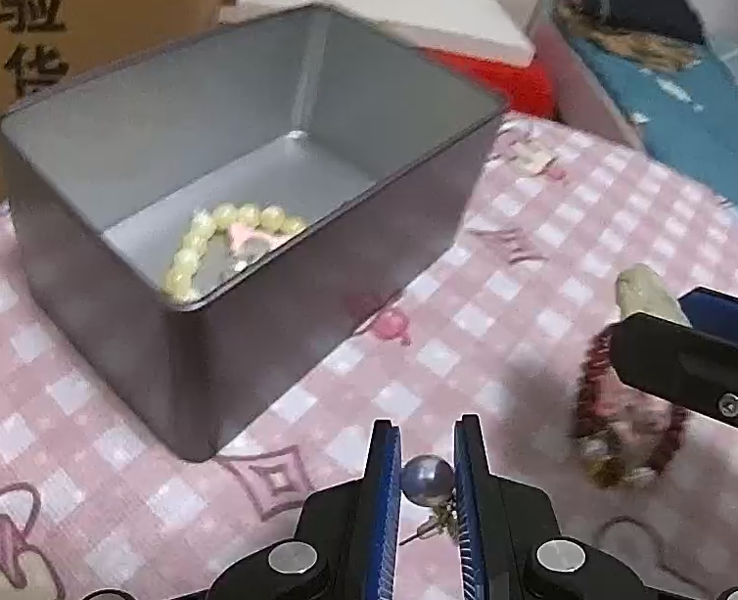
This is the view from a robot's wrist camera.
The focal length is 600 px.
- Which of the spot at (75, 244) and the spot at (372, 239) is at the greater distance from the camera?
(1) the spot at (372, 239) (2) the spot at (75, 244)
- 1
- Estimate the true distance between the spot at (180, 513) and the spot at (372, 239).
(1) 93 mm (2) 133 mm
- 1
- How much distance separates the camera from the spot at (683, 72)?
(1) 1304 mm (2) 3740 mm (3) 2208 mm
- 1
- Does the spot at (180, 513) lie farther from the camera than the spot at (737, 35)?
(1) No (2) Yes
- 1
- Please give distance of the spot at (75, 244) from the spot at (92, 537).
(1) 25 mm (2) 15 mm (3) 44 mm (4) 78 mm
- 4
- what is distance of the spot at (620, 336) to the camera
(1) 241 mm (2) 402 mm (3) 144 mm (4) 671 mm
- 3
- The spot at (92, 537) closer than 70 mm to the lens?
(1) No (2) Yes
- 1
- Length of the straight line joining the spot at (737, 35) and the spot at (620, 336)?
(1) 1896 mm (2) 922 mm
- 1
